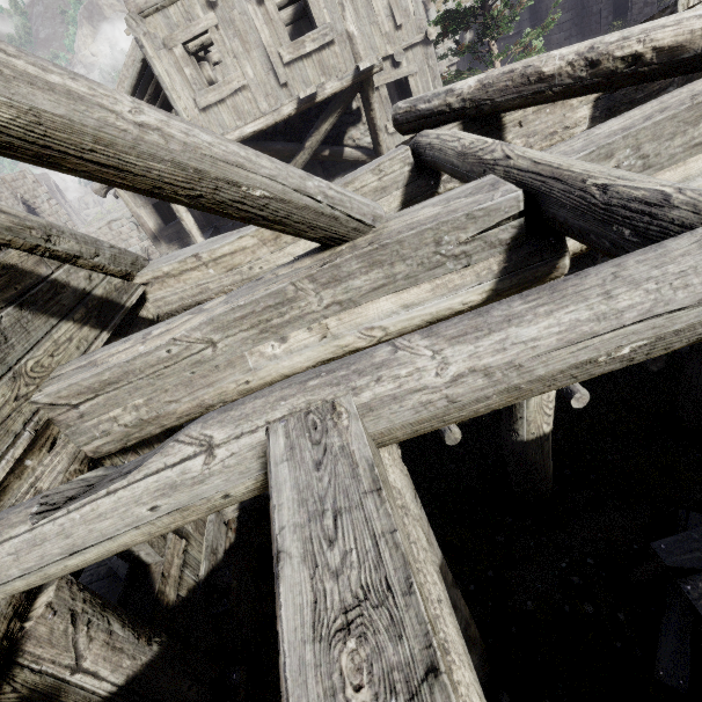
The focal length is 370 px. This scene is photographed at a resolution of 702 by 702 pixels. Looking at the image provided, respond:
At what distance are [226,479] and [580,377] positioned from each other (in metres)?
1.52

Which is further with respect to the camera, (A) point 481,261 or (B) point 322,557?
(A) point 481,261

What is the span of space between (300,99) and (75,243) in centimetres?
768

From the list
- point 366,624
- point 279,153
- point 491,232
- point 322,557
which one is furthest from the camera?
point 279,153

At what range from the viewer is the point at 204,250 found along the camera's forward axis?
16.4ft

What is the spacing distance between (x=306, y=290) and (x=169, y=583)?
3487 mm

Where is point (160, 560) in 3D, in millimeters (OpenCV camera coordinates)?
(-2045, 2250, 3950)

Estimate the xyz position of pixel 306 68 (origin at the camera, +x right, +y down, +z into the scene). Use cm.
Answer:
(-109, -691, 922)

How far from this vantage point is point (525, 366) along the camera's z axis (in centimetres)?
144

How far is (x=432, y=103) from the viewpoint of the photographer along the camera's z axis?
4785mm

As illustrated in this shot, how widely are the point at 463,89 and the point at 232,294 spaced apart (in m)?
3.78

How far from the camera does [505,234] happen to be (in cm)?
274

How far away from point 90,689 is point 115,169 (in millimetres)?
3478

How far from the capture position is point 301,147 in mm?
10863

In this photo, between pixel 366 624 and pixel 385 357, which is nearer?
pixel 366 624

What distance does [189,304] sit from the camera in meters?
5.37

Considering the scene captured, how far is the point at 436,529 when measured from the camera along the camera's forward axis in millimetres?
6098

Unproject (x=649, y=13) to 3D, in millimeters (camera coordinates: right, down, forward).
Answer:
(13925, -15734, 17516)

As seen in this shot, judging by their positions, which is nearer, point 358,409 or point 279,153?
point 358,409

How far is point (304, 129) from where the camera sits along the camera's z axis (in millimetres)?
11662

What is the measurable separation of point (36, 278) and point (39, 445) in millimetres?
1606

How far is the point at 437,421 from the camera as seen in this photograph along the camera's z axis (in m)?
1.54

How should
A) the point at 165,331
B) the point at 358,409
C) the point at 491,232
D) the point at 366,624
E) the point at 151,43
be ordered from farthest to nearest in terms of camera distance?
the point at 151,43
the point at 165,331
the point at 491,232
the point at 358,409
the point at 366,624
